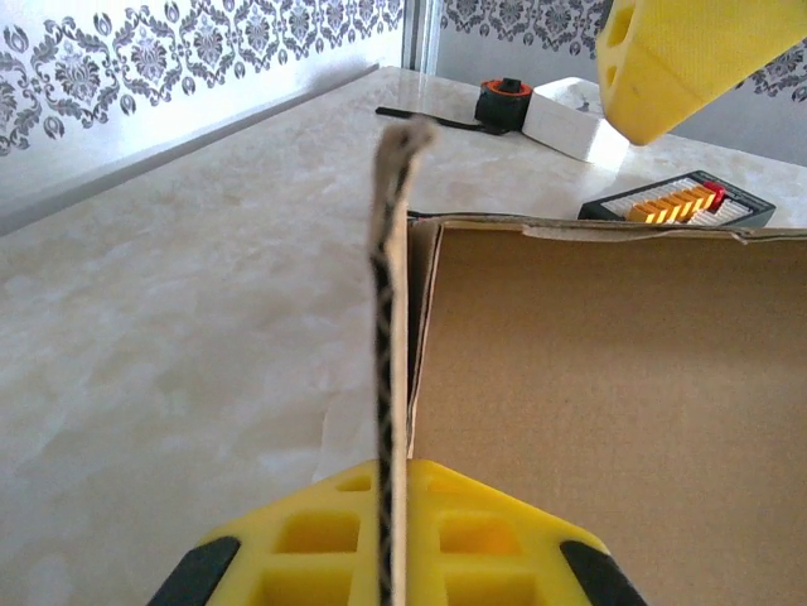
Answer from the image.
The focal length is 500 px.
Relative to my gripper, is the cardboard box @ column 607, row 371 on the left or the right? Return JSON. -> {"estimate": "right"}
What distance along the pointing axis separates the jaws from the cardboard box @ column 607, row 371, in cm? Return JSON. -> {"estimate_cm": 4.1}
